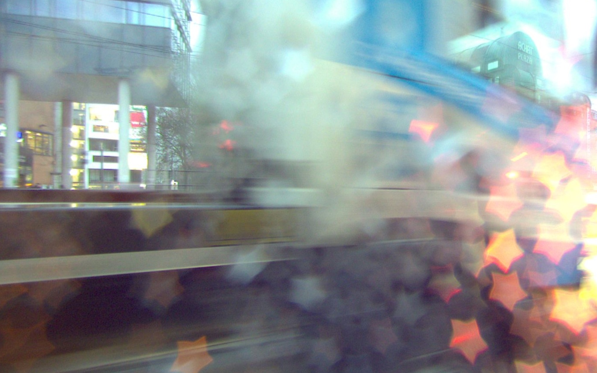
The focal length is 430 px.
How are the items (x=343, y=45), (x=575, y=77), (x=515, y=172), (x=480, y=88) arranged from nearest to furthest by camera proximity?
(x=343, y=45) → (x=480, y=88) → (x=515, y=172) → (x=575, y=77)

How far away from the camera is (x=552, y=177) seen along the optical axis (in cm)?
209

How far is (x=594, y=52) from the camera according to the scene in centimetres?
198

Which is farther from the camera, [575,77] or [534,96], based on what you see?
[575,77]

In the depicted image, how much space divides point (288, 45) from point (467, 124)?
0.82 metres

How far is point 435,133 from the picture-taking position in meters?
1.60

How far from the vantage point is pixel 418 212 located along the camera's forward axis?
63.7 inches

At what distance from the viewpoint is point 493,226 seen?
1.84m

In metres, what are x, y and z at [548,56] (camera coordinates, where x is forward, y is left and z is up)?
(2.15, -1.33, 0.67)

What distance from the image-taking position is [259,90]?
5.64ft

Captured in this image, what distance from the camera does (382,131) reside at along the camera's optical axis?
4.66 feet

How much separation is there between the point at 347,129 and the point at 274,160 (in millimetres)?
516

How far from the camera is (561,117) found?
201 centimetres

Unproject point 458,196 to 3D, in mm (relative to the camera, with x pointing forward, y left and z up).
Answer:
(1714, -664, -42)

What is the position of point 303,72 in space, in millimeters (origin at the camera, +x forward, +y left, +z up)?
(1450, -18, 373)

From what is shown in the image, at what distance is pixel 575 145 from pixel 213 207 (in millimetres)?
1861

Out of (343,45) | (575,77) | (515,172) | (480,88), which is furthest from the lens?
(575,77)

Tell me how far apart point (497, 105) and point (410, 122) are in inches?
23.2

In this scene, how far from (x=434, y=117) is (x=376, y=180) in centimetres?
46

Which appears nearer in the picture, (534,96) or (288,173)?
(288,173)

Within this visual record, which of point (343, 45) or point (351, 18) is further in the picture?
point (343, 45)

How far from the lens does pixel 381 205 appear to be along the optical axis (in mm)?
1518

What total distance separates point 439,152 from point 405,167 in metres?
0.19
